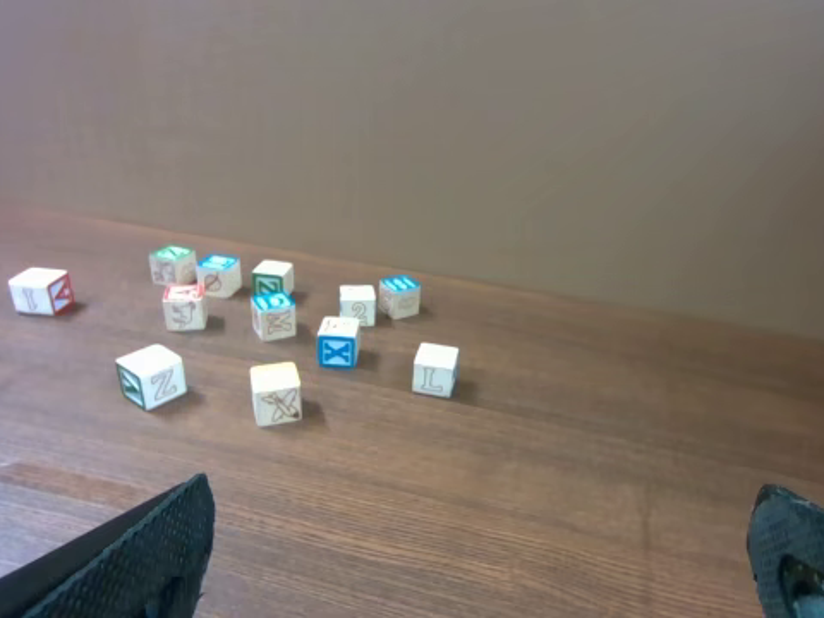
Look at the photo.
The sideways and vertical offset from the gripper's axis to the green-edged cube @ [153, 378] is 22 centimetres left and 13 centimetres down.
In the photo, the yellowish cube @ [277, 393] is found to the left of the gripper.
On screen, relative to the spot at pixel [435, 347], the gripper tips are lower.
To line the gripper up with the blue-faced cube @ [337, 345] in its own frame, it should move 12 centimetres left and 14 centimetres down.
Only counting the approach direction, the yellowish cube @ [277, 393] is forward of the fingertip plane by 24 centimetres.
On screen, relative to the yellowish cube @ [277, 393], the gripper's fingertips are lower.
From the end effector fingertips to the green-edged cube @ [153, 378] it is 35 centimetres.
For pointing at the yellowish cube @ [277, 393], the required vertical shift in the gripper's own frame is down.
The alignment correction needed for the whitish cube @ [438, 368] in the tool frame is 3 centimetres left and 14 centimetres down.
